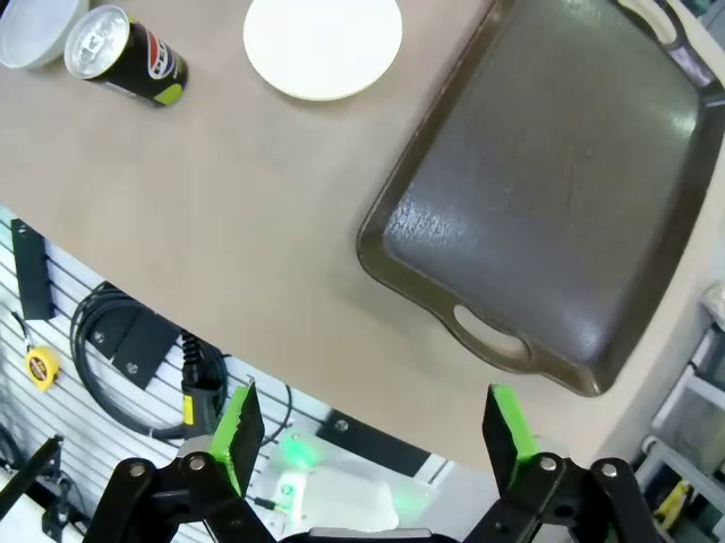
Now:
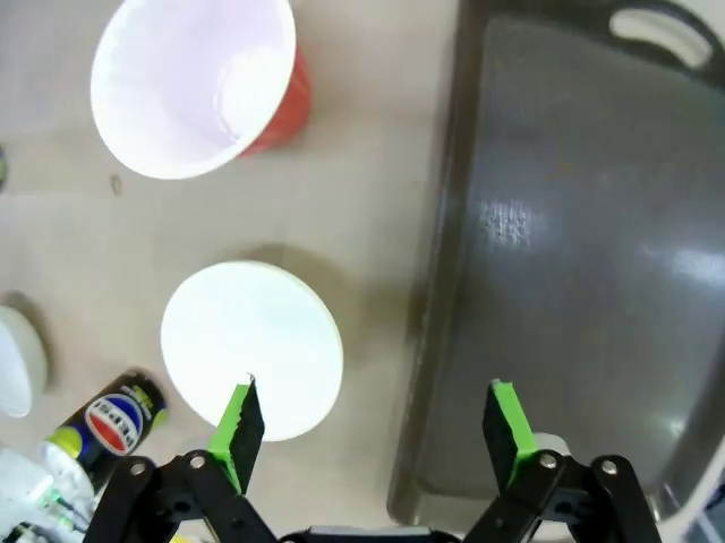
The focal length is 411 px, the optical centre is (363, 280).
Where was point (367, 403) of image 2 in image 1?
[375, 136]
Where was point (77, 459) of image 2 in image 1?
[130, 25]
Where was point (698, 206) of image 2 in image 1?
[646, 114]
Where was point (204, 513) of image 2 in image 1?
on the gripper
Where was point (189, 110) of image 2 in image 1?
out of view
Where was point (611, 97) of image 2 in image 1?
[601, 24]
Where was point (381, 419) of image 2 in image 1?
[380, 155]
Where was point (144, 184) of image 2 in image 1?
out of view
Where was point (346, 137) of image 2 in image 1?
out of view
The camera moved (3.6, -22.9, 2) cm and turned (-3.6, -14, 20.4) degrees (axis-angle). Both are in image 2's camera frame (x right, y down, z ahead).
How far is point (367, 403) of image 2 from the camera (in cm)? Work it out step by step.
Same point in image 1: (375, 136)
Lens distortion: too large to triangulate
Estimated depth: about 27.9 cm
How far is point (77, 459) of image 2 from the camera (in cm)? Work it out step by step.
Same point in image 1: (130, 25)
Lens distortion: too large to triangulate
Estimated depth: about 19.4 cm
